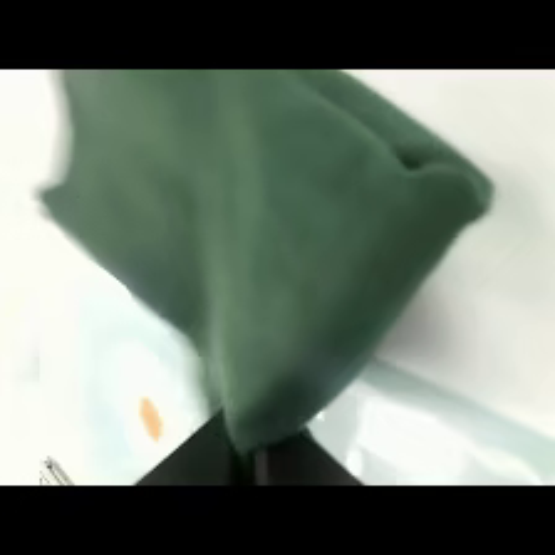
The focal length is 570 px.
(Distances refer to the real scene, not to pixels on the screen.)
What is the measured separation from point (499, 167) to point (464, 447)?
104 millimetres

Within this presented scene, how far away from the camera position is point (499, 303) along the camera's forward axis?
0.186 metres

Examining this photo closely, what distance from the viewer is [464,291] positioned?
0.639ft

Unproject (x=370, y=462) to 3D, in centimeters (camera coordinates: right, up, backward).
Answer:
(5.8, -6.9, -25.3)

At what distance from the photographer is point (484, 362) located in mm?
198

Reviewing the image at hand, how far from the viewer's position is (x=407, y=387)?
8.95 inches

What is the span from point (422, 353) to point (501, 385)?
0.031m

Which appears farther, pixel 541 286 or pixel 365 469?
pixel 365 469

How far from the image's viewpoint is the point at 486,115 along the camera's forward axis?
17.0 cm

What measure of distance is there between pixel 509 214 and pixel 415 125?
0.044 meters

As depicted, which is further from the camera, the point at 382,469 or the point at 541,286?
the point at 382,469

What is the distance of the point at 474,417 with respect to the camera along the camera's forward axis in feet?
0.678

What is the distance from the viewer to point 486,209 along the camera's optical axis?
18.0 cm

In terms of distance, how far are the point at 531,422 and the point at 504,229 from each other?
0.215ft

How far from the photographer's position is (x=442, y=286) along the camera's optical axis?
0.202 meters

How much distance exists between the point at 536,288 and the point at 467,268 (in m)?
0.023

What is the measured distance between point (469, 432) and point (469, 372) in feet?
0.077

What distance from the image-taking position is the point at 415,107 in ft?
0.616

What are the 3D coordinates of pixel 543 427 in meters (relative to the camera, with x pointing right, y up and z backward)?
(0.099, -0.039, -0.187)

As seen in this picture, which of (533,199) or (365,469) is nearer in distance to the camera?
(533,199)

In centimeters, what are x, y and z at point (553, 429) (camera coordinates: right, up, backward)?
(10.1, -3.9, -18.4)
